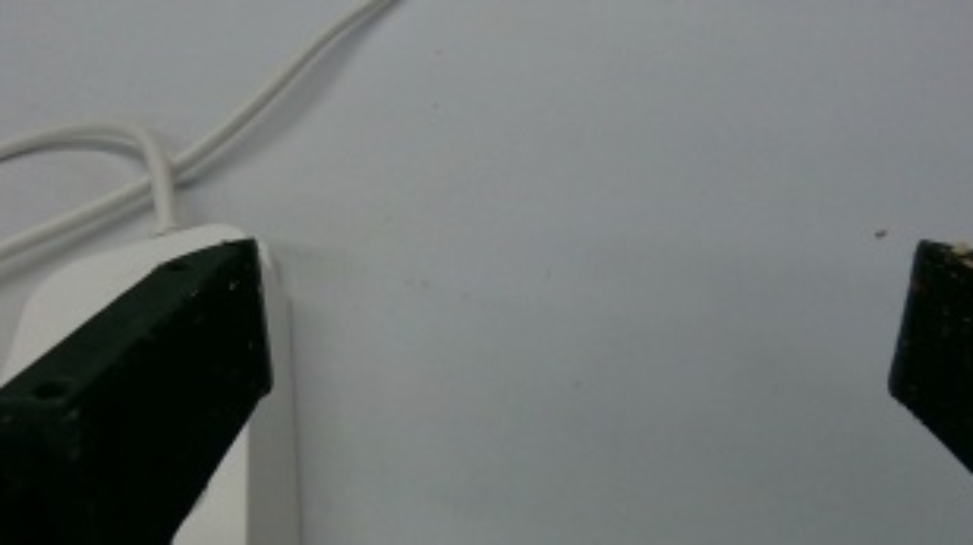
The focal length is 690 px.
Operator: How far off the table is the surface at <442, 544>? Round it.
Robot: 0 inches
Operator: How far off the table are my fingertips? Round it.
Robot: 3 inches
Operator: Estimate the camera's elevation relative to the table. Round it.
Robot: 7 inches
